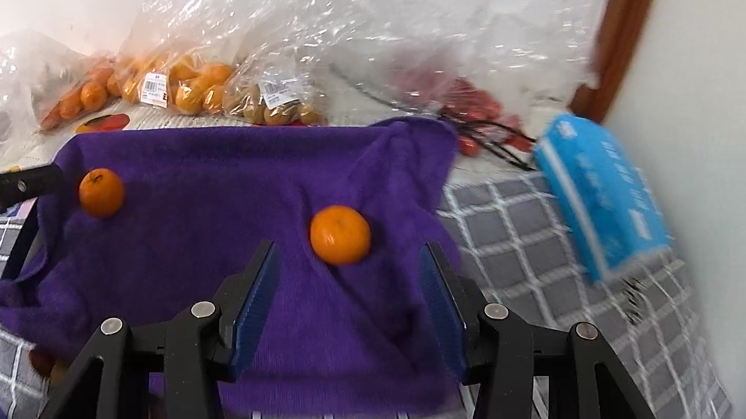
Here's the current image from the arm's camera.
sensor-to-checked grey cloth distance: 24 cm.
true width of the orange at (339, 231): 4 cm.
